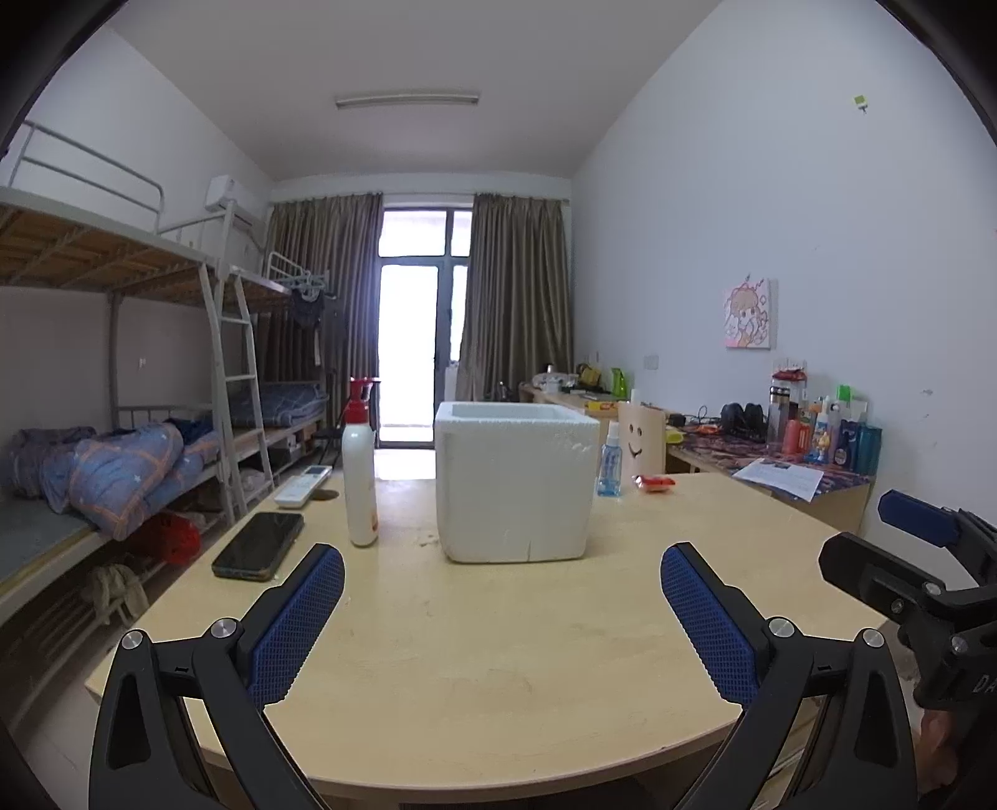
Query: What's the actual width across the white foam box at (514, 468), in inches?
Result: Best guess: 6.7 inches.
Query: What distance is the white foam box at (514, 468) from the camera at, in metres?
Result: 0.396 metres or so.
